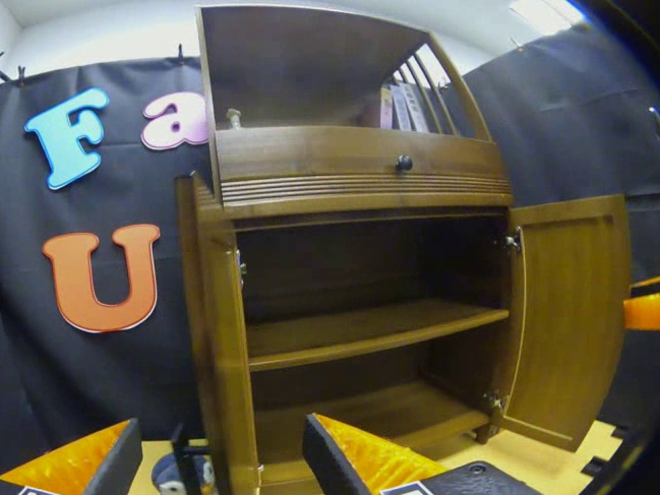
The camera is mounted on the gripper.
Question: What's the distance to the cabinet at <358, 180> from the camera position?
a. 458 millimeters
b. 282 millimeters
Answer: a

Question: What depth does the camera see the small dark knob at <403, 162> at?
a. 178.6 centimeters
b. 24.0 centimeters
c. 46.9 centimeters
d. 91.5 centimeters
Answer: c

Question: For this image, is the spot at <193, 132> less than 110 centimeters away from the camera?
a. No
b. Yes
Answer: b

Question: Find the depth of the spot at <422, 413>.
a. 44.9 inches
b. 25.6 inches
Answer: b

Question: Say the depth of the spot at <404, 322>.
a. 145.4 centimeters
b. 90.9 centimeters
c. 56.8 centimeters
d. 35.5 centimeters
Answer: c

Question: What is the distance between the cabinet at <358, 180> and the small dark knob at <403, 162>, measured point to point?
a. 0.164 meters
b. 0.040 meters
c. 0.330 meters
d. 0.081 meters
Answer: d

